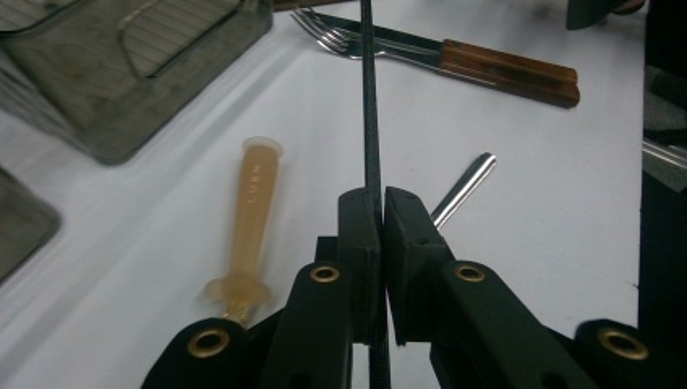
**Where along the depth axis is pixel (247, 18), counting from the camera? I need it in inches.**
approx. 8.6 in

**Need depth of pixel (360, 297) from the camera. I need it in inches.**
approx. 3.1 in

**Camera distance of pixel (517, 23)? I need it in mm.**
approx. 285 mm

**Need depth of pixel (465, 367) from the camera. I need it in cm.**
approx. 6.2 cm

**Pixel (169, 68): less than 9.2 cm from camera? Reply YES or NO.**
NO

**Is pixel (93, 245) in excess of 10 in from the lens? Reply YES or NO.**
NO

